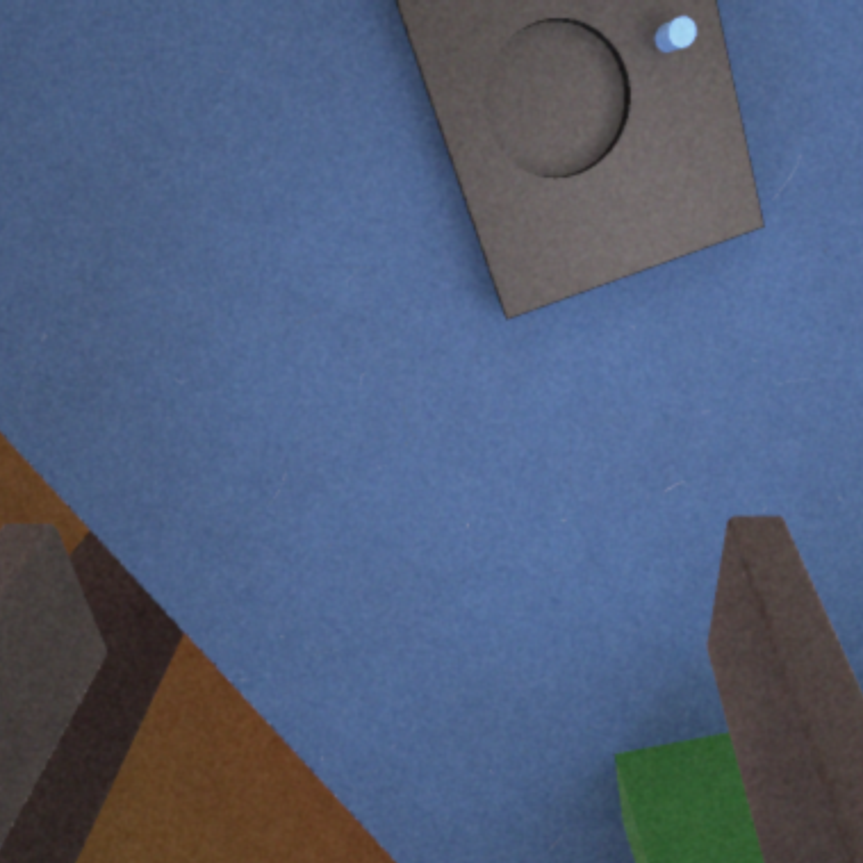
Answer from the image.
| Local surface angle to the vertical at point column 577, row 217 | 90° |
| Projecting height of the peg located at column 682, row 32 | 12 millimeters |
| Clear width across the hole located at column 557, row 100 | 38 millimeters |
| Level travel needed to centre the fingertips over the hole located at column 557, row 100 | 65 millimeters |
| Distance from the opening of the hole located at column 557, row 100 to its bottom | 7 millimeters |
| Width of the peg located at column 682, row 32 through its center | 7 millimeters |
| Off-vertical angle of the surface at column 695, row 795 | 0° |
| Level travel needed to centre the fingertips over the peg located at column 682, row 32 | 95 millimeters |
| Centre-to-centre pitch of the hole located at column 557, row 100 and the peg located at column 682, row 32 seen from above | 31 millimeters |
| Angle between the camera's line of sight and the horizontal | 70° |
